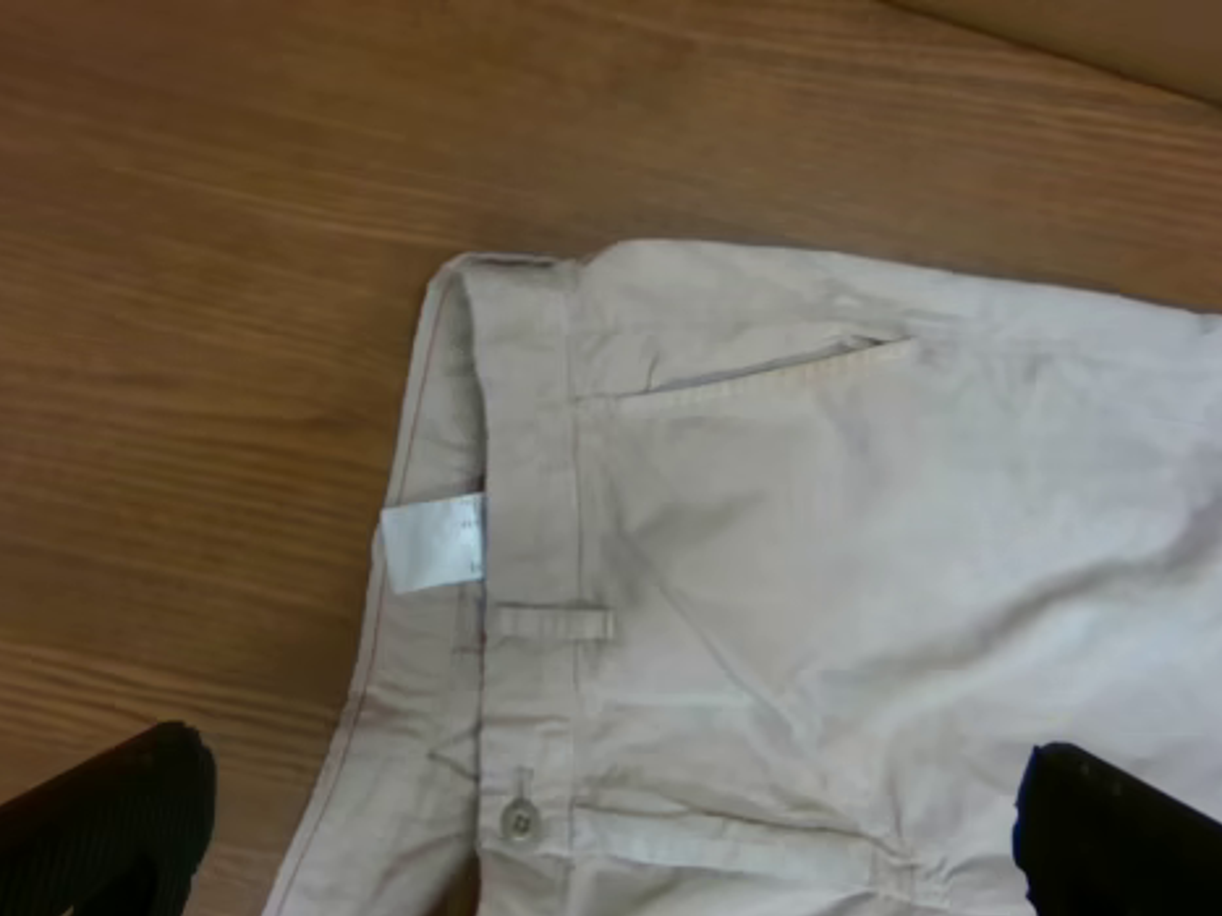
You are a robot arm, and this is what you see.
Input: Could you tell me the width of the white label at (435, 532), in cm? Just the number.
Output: 4.3
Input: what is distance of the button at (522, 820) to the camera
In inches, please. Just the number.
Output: 14.7
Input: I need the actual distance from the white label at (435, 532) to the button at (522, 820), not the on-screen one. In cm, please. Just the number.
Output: 13.2
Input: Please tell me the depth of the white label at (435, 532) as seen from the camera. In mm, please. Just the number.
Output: 373
